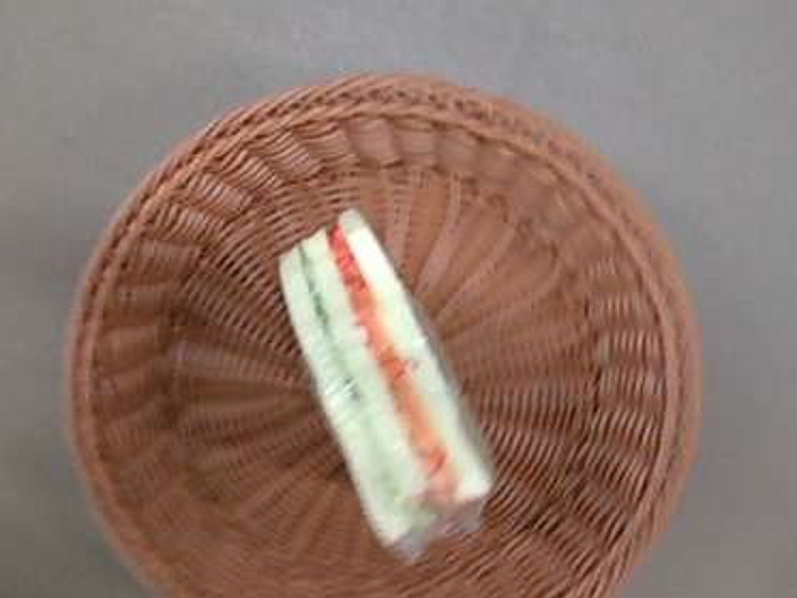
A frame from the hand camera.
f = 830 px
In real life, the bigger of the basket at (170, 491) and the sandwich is the basket.
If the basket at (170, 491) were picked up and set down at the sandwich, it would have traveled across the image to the right.
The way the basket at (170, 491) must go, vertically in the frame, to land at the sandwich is up.
